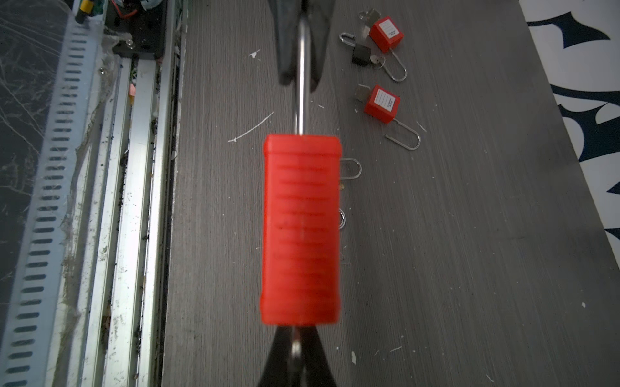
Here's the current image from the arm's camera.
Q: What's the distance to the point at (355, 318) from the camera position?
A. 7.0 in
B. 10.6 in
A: B
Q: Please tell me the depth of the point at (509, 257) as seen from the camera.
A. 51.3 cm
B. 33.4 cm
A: B
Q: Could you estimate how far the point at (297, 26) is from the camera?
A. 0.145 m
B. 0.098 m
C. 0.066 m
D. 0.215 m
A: C
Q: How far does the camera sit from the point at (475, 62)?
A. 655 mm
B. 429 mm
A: B
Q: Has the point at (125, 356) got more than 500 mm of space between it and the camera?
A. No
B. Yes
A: A
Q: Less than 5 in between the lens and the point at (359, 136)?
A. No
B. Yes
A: A
